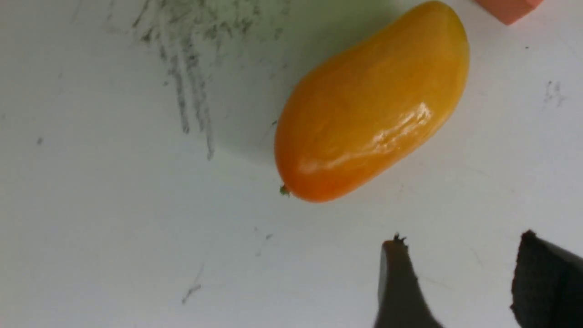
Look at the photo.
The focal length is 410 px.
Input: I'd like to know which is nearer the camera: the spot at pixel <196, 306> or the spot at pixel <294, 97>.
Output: The spot at pixel <294, 97>
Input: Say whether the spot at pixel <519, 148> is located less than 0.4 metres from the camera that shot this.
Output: Yes
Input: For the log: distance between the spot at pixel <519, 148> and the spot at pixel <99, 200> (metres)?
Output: 0.268 metres
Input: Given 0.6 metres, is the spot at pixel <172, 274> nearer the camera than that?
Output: Yes
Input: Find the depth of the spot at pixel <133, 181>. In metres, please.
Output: 0.275 metres
